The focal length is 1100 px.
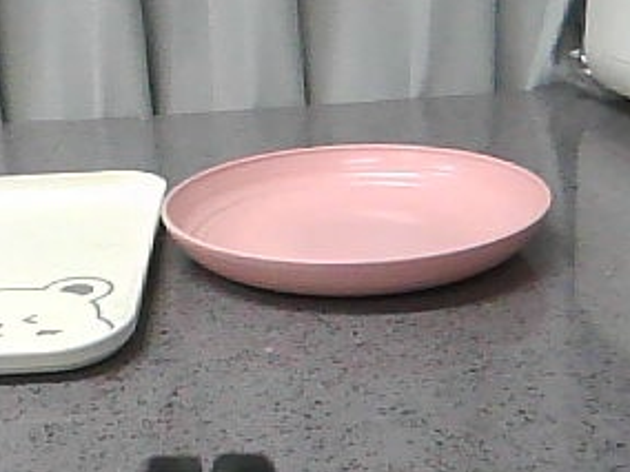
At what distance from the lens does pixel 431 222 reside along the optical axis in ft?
1.952

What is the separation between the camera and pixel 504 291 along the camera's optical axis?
0.519 m

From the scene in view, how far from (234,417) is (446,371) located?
89 millimetres

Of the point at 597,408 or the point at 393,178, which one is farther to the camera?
the point at 393,178

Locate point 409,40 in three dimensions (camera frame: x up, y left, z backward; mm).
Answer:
(160, -76, -920)

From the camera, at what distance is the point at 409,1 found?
0.910 metres

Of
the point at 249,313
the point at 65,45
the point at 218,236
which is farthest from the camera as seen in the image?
the point at 65,45

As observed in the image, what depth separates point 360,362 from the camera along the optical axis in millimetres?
453

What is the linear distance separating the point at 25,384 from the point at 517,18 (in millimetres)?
607

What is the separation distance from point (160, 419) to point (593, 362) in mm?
173

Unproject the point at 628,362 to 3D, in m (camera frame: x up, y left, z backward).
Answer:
(-0.050, -0.123, -0.448)

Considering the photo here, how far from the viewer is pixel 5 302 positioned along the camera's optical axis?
0.516m

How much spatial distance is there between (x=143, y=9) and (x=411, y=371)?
54.6 centimetres

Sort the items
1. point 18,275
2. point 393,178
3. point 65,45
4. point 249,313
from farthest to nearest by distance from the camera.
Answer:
point 65,45 > point 393,178 > point 18,275 > point 249,313

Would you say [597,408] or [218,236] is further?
[218,236]

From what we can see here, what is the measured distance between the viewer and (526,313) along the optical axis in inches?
19.48

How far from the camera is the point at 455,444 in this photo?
0.390m

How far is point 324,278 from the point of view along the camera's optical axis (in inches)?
19.35

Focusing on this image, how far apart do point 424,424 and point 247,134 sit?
0.469 meters

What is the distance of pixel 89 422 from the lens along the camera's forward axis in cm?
41.0

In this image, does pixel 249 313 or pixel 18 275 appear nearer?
pixel 249 313

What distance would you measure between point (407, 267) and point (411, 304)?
27 millimetres

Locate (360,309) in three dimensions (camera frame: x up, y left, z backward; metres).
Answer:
(-0.034, -0.020, -0.504)
